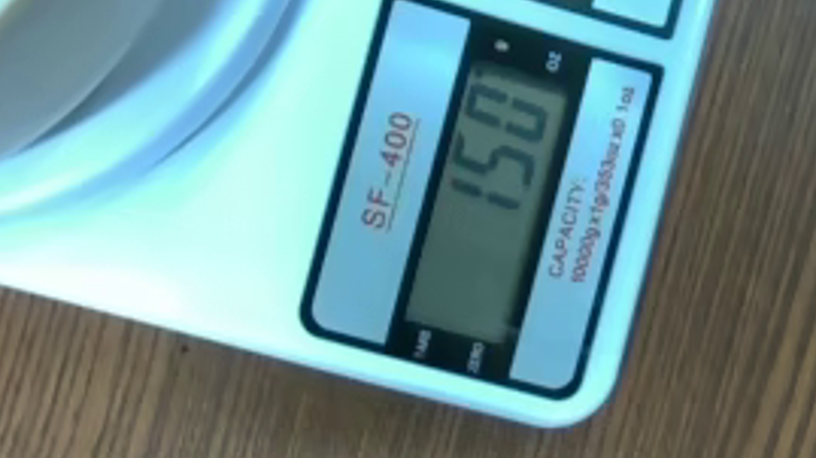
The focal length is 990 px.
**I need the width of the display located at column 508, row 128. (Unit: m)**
Approx. 0.020 metres

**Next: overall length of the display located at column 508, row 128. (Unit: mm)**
Approx. 50 millimetres

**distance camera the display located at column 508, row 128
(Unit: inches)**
Approx. 7.4 inches

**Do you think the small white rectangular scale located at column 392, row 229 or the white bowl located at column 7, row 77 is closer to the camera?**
The white bowl

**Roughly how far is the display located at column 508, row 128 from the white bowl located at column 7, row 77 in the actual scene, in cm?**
Approx. 9.5 centimetres

